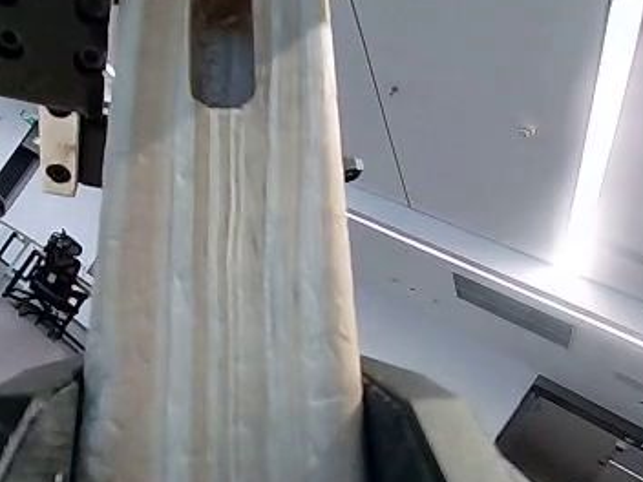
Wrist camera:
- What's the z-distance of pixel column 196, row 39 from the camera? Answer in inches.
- 4.1 in
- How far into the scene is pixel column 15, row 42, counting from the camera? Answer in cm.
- 12.2 cm
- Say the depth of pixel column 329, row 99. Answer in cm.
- 10.5 cm
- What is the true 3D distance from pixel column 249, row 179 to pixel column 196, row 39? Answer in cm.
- 3.0 cm
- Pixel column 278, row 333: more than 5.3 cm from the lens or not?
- yes
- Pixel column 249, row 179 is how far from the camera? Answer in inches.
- 3.7 in
